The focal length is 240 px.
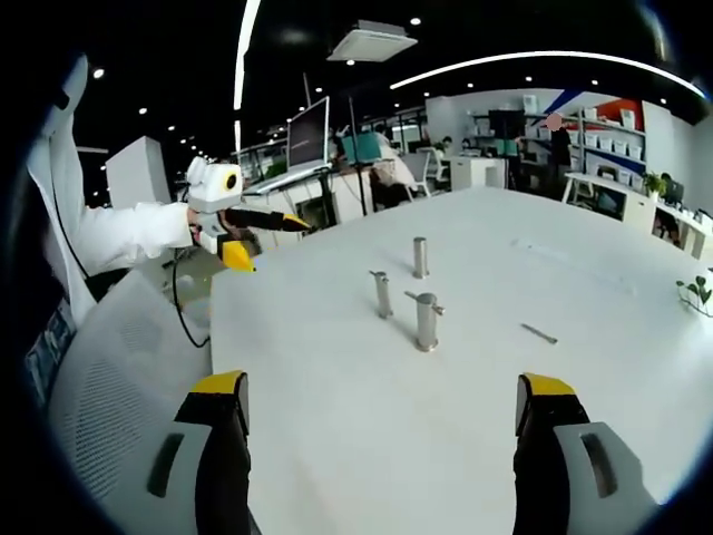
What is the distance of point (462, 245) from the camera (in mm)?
456

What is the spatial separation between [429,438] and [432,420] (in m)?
0.02

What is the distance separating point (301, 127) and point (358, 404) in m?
0.94

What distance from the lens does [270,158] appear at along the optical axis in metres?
4.51

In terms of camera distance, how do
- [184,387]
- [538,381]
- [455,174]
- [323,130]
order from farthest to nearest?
1. [455,174]
2. [323,130]
3. [184,387]
4. [538,381]

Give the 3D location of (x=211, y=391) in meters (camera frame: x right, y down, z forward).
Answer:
(-0.069, 0.051, 0.076)

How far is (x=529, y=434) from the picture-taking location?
0.06 m

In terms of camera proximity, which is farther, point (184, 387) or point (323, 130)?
point (323, 130)

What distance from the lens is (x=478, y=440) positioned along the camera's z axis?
142mm

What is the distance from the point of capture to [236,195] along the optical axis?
0.30m

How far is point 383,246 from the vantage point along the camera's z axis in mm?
503

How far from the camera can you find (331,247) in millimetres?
539

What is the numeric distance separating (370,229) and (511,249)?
355 millimetres

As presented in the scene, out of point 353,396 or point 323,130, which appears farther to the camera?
point 323,130

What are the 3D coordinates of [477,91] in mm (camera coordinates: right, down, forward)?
(2612, -4409, 4079)

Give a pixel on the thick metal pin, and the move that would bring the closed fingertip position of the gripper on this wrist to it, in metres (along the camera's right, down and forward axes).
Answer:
(428, 321), offset (0.053, -0.015, 0.099)

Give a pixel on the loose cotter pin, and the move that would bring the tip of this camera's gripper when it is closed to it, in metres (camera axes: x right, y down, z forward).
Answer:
(538,332), offset (0.197, 0.009, 0.100)

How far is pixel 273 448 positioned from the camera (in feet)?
0.51

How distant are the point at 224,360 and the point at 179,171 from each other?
5.94 m
